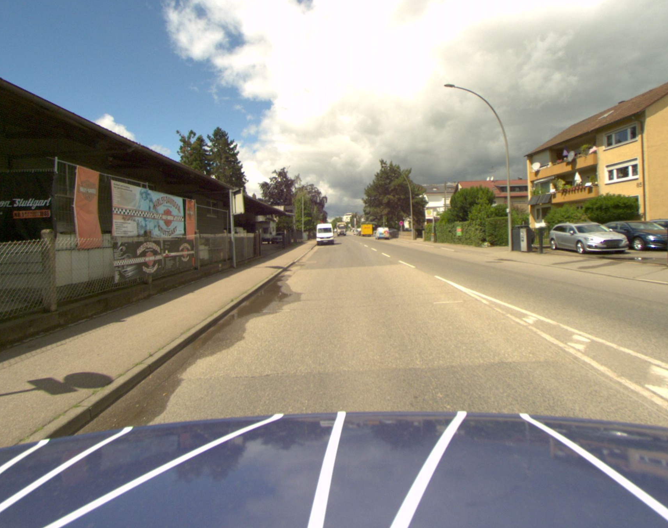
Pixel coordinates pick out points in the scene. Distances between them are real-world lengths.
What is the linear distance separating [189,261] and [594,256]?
16995mm

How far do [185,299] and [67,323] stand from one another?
3.01m

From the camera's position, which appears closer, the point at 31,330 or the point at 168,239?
the point at 31,330

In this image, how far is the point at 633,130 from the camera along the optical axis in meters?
25.2

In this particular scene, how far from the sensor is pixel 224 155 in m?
67.0

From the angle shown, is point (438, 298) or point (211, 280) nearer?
point (438, 298)

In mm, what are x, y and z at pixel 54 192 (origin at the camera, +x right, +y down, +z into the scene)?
(-5533, -1429, 7065)

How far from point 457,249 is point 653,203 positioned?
45.5 ft

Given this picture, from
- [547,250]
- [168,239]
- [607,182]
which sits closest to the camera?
[168,239]

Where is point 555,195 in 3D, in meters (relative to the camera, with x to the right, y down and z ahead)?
(21.74, -6.75, 34.04)

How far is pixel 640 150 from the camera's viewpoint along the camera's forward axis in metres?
24.6

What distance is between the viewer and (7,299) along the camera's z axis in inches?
279

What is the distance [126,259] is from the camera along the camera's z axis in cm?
753

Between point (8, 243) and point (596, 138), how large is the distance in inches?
1539

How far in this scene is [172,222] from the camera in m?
12.0

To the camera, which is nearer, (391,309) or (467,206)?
(391,309)

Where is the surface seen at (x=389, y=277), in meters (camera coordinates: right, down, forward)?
(1.92, 0.43, 12.47)

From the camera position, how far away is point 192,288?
414 inches

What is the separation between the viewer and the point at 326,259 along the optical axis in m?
21.6

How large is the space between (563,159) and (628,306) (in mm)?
32588

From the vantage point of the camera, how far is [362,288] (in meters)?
10.3

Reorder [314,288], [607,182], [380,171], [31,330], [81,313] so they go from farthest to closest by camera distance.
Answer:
[380,171]
[607,182]
[314,288]
[81,313]
[31,330]

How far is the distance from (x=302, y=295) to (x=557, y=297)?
6168 mm
